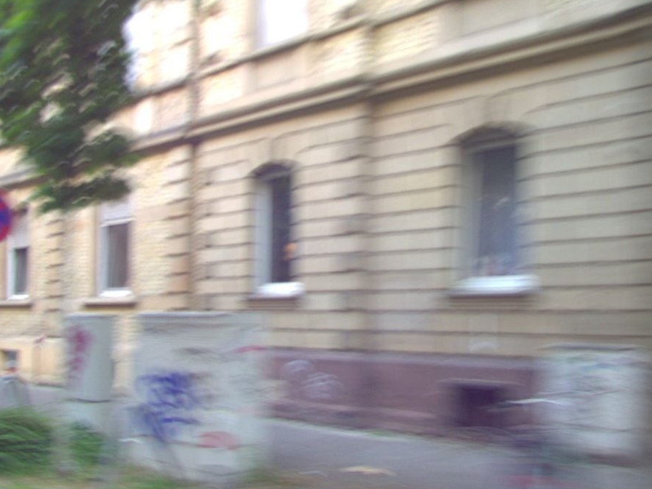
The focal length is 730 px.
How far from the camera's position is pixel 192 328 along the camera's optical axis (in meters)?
6.75

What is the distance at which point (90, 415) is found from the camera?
8.07 metres

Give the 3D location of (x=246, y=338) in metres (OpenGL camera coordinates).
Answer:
(-0.74, -0.84, -6.61)

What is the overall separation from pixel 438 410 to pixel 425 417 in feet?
0.61

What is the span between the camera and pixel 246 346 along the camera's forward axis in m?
6.59

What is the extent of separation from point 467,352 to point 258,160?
4253mm

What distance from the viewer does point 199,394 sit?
6.61m

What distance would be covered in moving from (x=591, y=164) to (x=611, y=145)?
0.26 meters

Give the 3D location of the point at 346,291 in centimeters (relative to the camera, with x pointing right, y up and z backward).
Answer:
(26, -60, -932)

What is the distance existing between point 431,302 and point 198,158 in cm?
491

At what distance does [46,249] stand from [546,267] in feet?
33.8

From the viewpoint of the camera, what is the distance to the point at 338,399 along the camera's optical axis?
918cm

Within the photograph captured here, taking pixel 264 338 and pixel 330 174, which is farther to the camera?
pixel 330 174

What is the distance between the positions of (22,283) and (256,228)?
308 inches

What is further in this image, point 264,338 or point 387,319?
point 387,319

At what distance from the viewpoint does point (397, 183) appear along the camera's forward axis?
9194mm

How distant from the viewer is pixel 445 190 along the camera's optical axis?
8.68 meters

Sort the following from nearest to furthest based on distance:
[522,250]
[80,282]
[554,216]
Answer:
[554,216] < [522,250] < [80,282]

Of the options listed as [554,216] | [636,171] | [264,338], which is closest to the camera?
[264,338]

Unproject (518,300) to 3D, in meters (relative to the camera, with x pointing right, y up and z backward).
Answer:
(2.12, -0.60, -7.97)

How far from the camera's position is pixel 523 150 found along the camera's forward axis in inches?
347

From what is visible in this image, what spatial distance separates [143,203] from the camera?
12.4 meters
